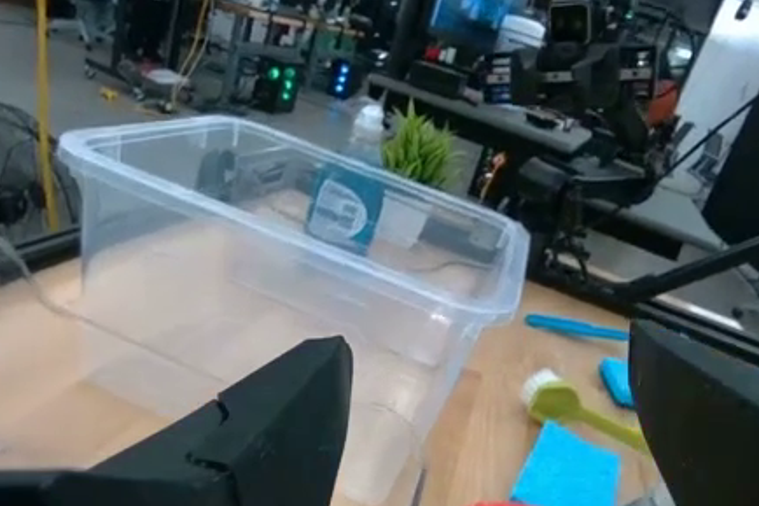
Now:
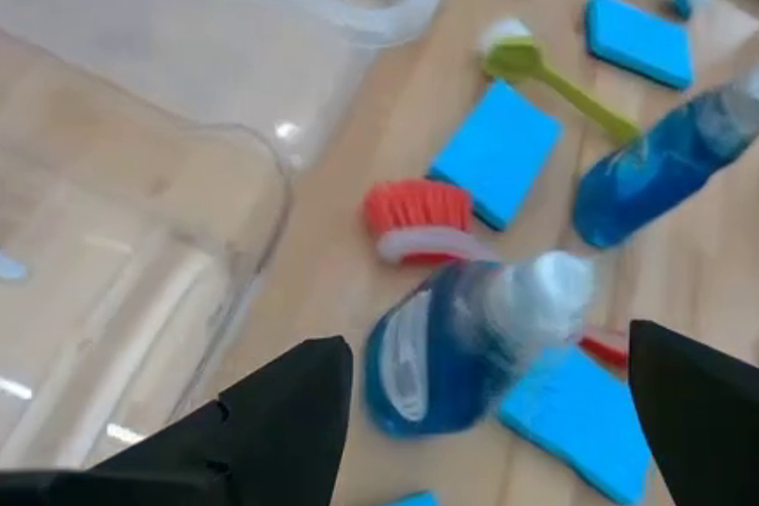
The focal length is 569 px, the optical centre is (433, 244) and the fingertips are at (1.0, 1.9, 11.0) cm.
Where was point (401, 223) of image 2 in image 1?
out of view
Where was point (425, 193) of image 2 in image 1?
out of view
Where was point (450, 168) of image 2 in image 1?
[529, 497]
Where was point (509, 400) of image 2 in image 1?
out of view
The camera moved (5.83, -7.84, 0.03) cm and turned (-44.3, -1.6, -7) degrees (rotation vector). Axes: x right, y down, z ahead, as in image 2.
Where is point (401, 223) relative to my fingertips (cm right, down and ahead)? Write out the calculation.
In image 1: out of view, so can't triangulate
Depth by eye ≈ 32.4 cm
Right of the camera = (x - centre x) × depth / focal length = (401 - 433) × 32.4 / 569 = -1.8 cm
Down from the camera = (y - centre y) × depth / focal length = (223 - 244) × 32.4 / 569 = -1.2 cm
Offset = (right, down, depth) - fingertips = (-1.8, -1.2, 32.4) - (1.0, 1.9, 11.0) = (-2.8, -3.1, 21.4) cm
If I closed now, would that point be between the fingertips? no
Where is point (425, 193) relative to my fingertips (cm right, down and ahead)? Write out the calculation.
In image 1: out of view, so can't triangulate
Depth by eye ≈ 33.6 cm
Right of the camera = (x - centre x) × depth / focal length = (425 - 433) × 33.6 / 569 = -0.5 cm
Down from the camera = (y - centre y) × depth / focal length = (193 - 244) × 33.6 / 569 = -3.0 cm
Offset = (right, down, depth) - fingertips = (-0.5, -3.0, 33.6) - (1.0, 1.9, 11.0) = (-1.5, -4.9, 22.6) cm
If I closed now, would that point be between the fingertips? no
